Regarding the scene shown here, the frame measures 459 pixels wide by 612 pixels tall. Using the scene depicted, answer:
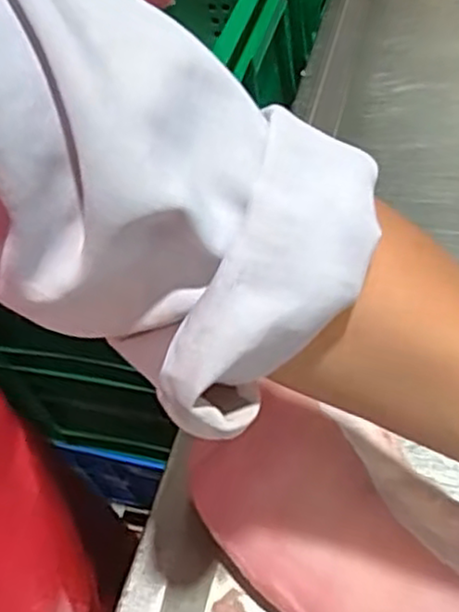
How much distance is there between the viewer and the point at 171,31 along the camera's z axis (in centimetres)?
25.1

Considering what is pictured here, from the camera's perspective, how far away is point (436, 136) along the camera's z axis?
2.322 feet

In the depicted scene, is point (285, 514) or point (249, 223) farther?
point (285, 514)

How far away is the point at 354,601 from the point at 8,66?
0.356 metres

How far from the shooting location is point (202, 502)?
474mm

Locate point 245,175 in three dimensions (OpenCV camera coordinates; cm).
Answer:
(0.6, -5.0, 26.1)

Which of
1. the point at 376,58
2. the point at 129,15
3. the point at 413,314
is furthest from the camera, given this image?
the point at 376,58

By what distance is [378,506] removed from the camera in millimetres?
451

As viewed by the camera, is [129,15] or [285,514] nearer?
[129,15]

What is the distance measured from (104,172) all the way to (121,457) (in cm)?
100.9

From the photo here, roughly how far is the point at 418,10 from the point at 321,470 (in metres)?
0.669

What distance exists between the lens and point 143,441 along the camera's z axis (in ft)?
3.732

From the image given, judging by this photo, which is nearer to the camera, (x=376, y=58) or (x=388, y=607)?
(x=388, y=607)

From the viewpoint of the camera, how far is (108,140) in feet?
0.742

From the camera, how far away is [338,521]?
0.451m

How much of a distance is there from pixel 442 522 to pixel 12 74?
1.178 ft

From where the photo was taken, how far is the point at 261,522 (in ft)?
1.509

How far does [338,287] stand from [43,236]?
0.107 m

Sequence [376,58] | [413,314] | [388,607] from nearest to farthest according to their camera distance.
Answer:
[413,314], [388,607], [376,58]

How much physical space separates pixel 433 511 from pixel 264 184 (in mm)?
277

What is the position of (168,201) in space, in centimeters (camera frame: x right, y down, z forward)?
(-2.1, -3.7, 24.0)

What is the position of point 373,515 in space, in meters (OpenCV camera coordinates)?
(0.091, 0.126, 0.449)

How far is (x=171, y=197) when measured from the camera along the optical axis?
241 mm
